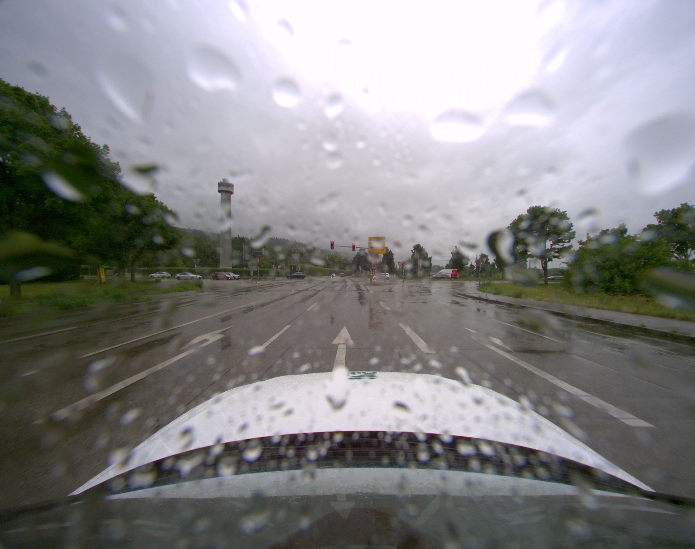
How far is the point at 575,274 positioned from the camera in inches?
939

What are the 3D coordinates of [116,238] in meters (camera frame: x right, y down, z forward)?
(-18.78, -2.71, 20.71)

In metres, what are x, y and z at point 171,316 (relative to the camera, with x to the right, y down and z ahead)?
(-6.52, 1.56, 9.37)

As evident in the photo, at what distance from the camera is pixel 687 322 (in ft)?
25.5

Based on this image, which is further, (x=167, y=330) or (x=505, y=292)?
(x=505, y=292)

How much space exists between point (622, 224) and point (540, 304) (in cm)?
2879

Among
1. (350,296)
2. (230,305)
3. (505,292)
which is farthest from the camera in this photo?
(505,292)

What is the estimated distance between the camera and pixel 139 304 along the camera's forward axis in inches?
571

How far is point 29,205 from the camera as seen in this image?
14086mm

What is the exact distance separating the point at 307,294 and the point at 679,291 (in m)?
27.5

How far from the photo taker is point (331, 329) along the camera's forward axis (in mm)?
7075

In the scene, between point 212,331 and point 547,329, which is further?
point 547,329

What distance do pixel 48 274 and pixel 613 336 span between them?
60034 mm

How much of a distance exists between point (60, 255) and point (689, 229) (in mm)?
84214

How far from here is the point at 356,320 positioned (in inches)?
328

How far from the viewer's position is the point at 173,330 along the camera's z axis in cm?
700

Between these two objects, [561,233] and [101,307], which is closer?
[101,307]

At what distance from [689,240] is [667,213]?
384 cm

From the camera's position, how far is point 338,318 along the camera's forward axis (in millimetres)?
8688

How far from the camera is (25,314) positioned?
9.28 metres

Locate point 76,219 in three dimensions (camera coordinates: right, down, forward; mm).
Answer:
(-16962, -3249, 15974)

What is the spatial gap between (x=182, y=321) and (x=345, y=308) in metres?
5.86

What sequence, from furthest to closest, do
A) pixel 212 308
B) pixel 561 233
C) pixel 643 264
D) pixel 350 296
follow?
pixel 561 233
pixel 643 264
pixel 350 296
pixel 212 308
